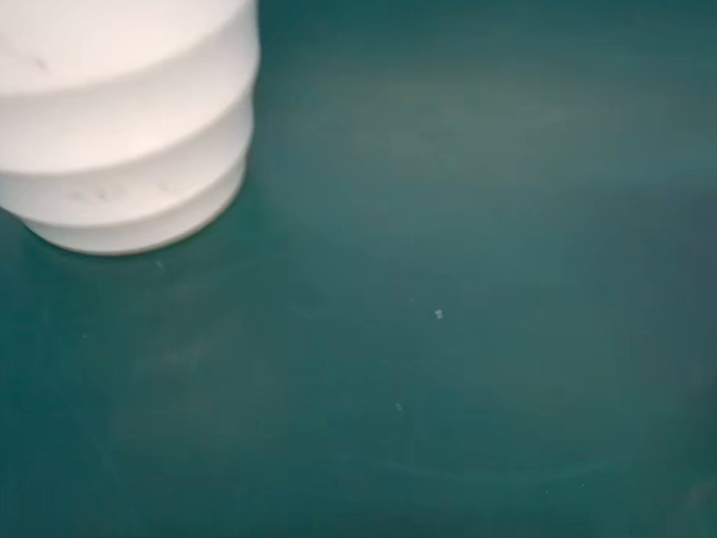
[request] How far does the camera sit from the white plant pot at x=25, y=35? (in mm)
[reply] 123mm
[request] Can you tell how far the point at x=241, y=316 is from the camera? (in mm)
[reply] 176mm
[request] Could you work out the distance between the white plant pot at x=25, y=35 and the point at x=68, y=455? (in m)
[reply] 0.098m
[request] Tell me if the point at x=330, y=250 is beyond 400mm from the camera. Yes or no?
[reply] no
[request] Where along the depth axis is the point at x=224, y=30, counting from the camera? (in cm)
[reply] 15.3cm
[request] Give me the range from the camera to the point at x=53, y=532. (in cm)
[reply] 13.5cm
